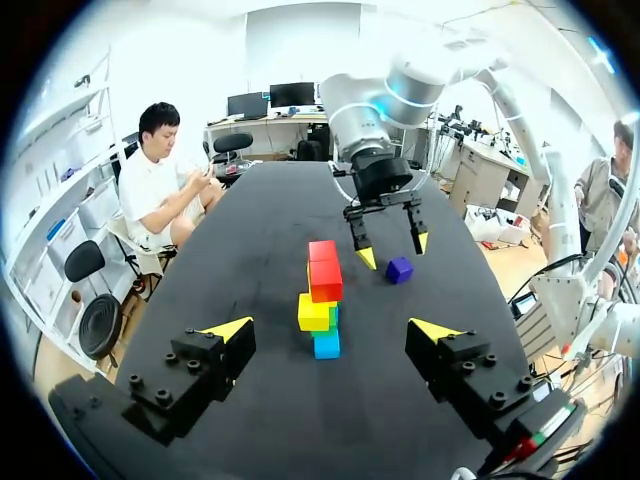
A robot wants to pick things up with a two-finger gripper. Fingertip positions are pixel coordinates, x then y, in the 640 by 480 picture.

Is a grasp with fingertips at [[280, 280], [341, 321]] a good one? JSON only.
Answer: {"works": false, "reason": "slips"}

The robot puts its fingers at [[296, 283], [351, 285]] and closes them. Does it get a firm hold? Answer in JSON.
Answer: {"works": true}

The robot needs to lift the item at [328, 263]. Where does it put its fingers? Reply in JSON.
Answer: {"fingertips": [[300, 282], [346, 279]]}

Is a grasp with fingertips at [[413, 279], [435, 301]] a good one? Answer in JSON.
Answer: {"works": false, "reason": "misses"}

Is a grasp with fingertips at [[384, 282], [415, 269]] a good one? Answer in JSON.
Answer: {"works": true}

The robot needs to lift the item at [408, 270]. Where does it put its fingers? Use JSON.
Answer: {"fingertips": [[383, 262], [410, 286]]}

